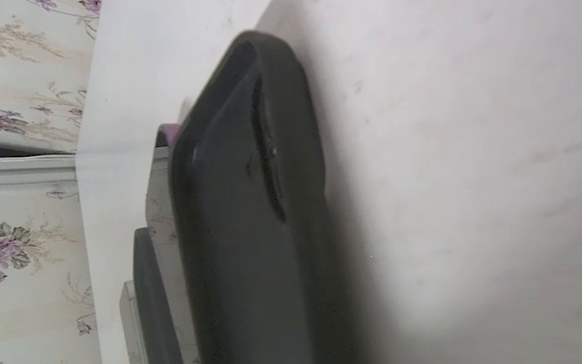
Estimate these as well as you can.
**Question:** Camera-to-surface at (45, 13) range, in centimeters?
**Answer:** around 44.2 centimeters

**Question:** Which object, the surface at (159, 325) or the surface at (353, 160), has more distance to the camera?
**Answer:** the surface at (159, 325)

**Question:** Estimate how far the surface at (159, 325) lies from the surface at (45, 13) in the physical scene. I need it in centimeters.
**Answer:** around 31.9 centimeters

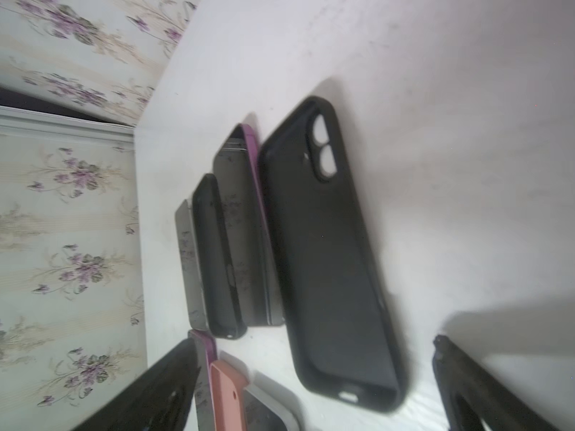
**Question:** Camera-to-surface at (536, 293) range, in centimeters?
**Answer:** around 7.0 centimeters

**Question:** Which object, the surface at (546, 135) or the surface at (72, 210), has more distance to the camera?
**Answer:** the surface at (72, 210)

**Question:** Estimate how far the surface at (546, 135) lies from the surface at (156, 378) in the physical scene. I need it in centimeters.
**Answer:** around 13.7 centimeters

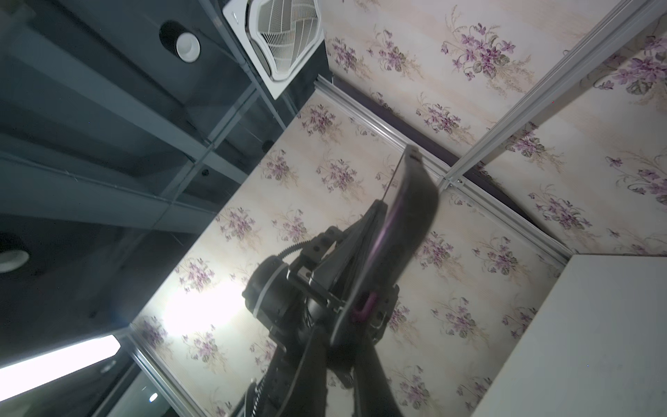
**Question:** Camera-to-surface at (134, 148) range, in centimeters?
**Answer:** around 234.6 centimeters

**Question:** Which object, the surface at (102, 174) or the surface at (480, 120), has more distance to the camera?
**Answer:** the surface at (102, 174)

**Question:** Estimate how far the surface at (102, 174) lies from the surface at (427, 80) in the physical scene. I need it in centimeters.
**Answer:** around 271.1 centimeters

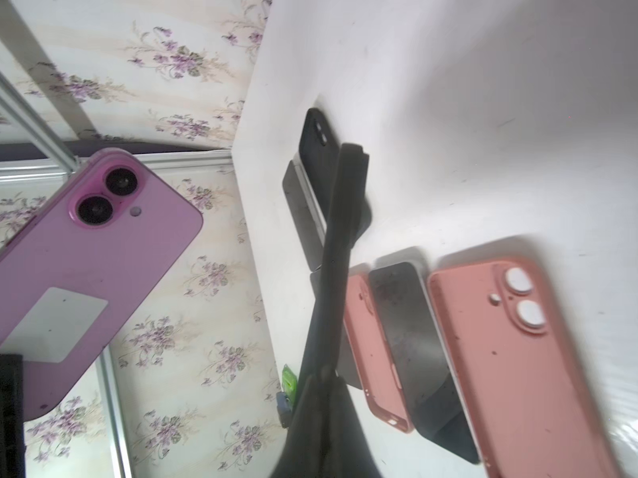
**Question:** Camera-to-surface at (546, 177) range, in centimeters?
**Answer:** around 13.3 centimeters

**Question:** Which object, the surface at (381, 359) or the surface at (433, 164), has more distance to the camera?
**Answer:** the surface at (381, 359)

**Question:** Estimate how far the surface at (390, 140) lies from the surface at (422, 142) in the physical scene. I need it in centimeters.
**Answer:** around 3.2 centimeters

